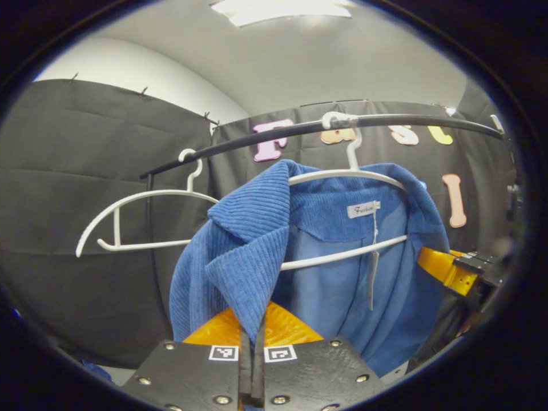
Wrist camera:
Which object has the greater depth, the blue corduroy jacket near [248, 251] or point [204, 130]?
Point [204, 130]

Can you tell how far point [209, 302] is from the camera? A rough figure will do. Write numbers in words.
Twelve centimetres

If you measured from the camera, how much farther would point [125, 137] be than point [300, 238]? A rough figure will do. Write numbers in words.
Fifty-two centimetres

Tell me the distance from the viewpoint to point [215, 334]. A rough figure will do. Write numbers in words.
Eight centimetres

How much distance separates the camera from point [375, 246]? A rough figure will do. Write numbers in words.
Twenty centimetres

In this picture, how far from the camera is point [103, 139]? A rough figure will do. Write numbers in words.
Fifty-eight centimetres

